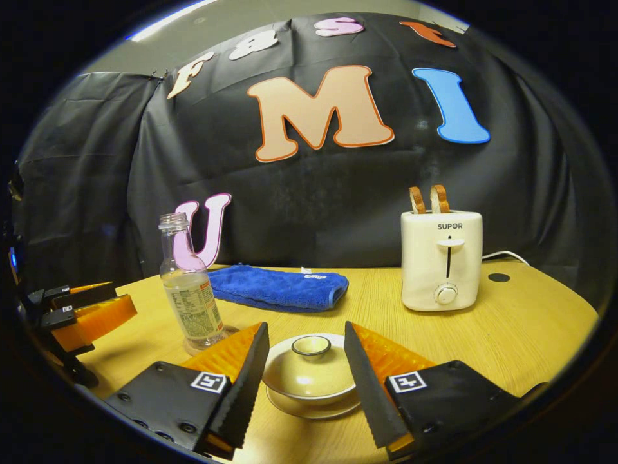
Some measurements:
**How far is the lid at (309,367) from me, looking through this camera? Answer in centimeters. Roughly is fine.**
12cm

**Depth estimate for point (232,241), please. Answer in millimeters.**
681mm

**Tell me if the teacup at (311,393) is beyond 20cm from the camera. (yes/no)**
no

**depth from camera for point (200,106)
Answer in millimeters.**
603mm

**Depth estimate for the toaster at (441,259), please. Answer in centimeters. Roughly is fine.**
25cm

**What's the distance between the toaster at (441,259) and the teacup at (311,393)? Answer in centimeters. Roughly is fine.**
25cm

